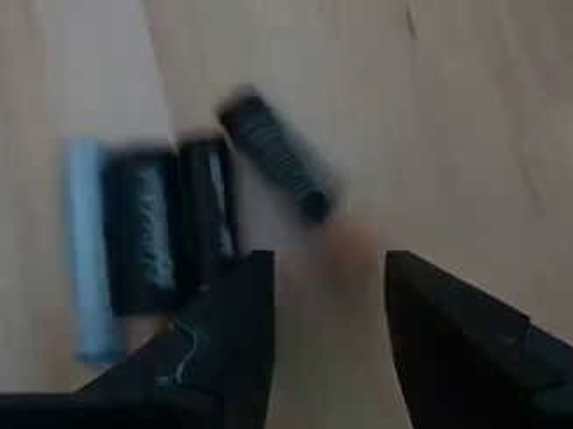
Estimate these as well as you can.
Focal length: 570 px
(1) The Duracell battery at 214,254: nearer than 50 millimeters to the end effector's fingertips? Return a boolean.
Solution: True
